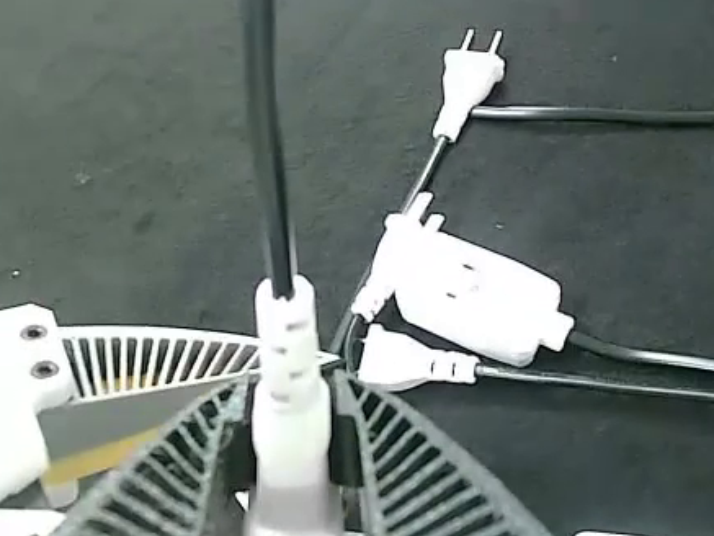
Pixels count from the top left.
Which has the lower depth value, point x=120, y=525 or point x=551, y=515? Return JSON.
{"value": "point x=120, y=525"}
depth from camera for point x=389, y=178
[centimeters] Return JSON.
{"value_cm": 30.1}
the depth at point x=288, y=31 (centimeters)? Return JSON.
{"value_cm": 37.0}
